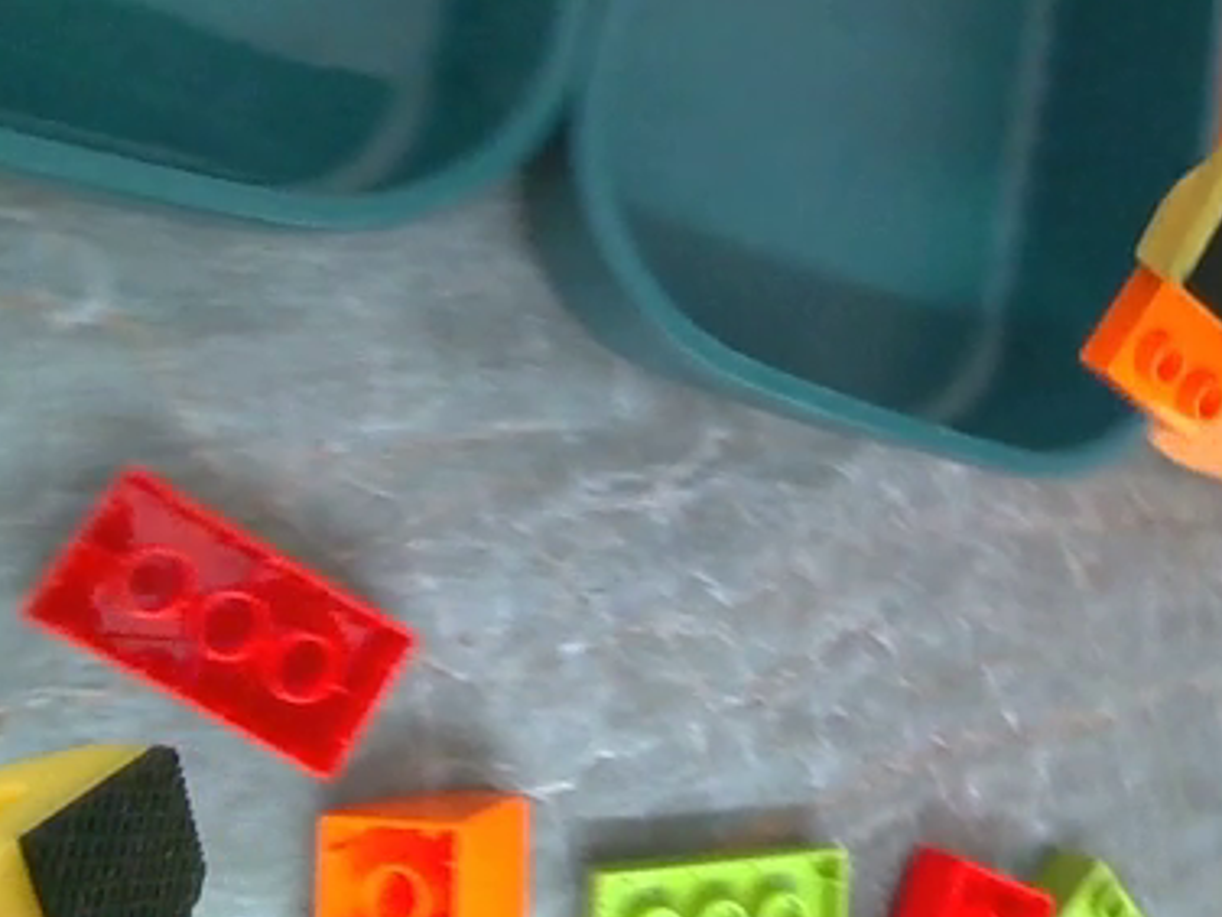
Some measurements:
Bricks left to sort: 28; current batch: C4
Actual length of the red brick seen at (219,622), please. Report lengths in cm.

6.3 centimetres

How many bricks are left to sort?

There are 28 bricks left to sort.

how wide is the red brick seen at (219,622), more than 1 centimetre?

yes

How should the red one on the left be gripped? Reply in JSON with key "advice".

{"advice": "Line the jaws up with its two long sides and close gently."}

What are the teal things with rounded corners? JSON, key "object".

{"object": "open plastic bins"}

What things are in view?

Toy bricks, teal bins, yellow-and-black gripper fingers

